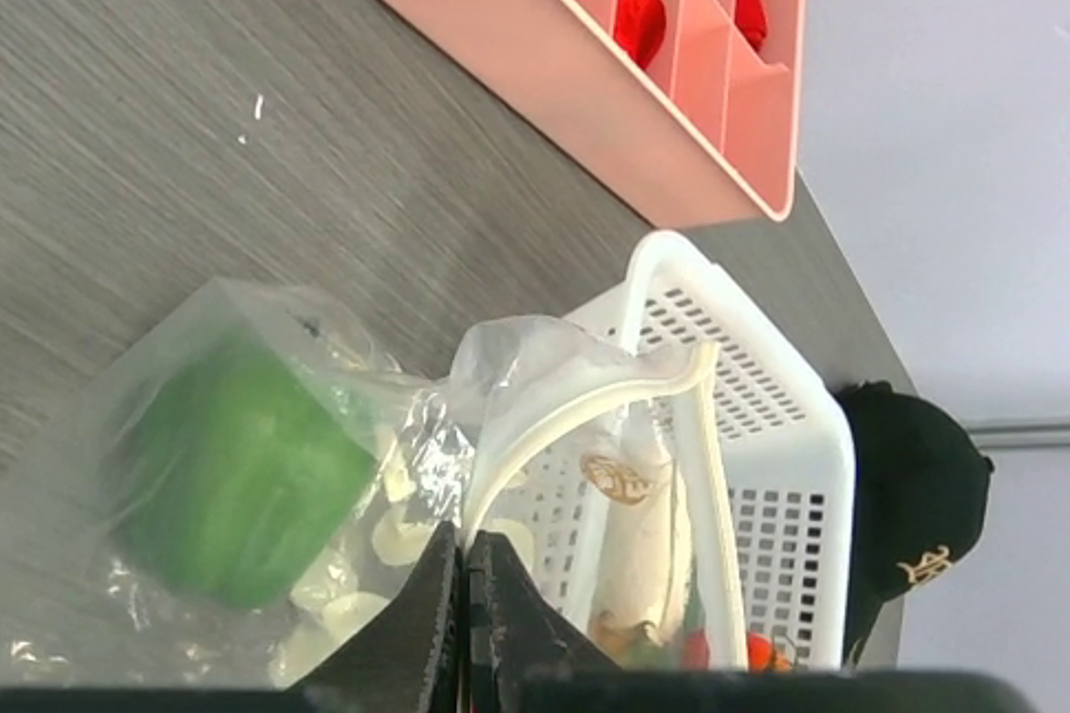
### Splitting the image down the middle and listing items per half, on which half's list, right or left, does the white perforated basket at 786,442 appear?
right

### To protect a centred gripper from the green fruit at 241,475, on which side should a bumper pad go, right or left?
left

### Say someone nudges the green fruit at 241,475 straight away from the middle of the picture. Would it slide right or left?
left

